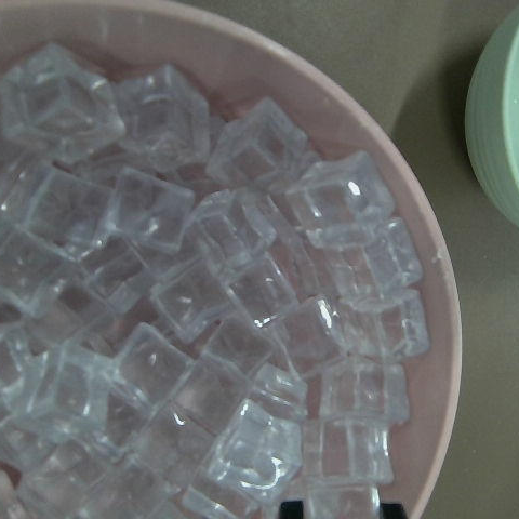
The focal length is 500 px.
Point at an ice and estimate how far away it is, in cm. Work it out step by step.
Pixel: (57, 105)
Opposite edges: (5, 136), (105, 79)
Size in pixels = √((105 − 5)² + (136 − 79)²) = 115 px
Real size ≈ 4.0 cm
Distance from the camera = focal length × real size / size in pixels = 500 × 4.0 / 115 = 17.4 cm
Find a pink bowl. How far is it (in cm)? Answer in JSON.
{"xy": [238, 67], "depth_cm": 17.6}
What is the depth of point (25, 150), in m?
0.17
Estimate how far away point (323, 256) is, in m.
0.20
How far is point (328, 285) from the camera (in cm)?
20.0
